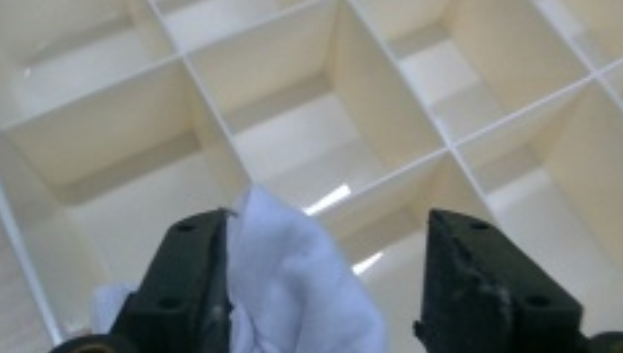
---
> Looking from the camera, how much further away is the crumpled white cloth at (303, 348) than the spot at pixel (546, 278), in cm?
6.1 centimetres
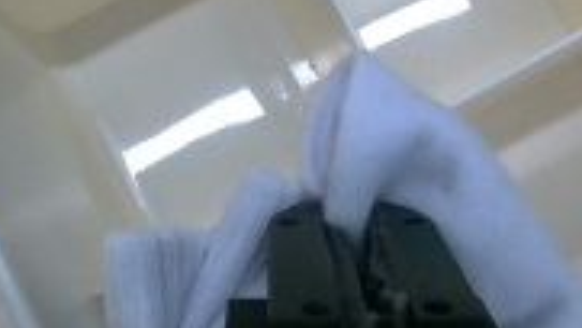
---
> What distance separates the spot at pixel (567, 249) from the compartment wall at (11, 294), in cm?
12.5 centimetres
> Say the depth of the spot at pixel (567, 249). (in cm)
16.1 centimetres
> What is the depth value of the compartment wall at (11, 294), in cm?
8.4 centimetres
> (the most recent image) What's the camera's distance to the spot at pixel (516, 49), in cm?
16.6 centimetres
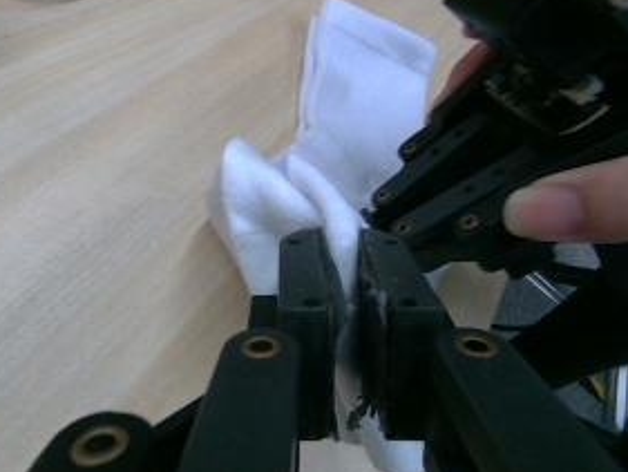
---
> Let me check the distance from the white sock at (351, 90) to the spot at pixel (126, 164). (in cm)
12.9 centimetres
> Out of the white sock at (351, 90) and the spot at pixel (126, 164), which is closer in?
The spot at pixel (126, 164)
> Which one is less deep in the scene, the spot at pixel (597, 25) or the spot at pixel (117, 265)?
The spot at pixel (597, 25)
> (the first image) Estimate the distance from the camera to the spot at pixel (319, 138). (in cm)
22.6 centimetres
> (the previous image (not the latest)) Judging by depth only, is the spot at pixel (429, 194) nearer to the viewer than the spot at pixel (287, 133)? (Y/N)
Y
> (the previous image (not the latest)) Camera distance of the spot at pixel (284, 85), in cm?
16.5 centimetres
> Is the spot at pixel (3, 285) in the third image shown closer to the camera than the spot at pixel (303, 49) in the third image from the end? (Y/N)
Y
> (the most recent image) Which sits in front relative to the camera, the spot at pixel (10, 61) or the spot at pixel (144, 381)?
The spot at pixel (144, 381)
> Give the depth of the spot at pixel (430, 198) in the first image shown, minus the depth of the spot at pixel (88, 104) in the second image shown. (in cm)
3.9 centimetres
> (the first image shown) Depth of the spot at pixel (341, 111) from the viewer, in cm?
23.1 centimetres
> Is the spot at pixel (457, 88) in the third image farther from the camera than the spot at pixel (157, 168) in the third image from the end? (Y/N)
N
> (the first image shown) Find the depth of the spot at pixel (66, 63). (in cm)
22.4 centimetres
